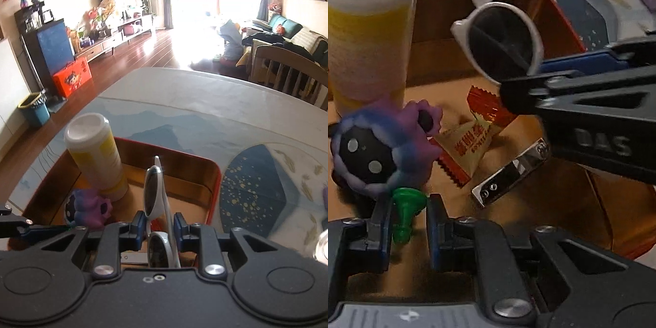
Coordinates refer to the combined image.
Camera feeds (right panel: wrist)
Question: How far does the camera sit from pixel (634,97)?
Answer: Depth: 0.10 meters.

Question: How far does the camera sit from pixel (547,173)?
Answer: Approximately 0.24 meters.

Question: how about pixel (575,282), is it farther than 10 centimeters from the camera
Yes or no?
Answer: no

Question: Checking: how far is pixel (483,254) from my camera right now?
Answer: 0.09 meters, roughly.

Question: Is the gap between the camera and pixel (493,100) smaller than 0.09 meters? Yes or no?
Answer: no

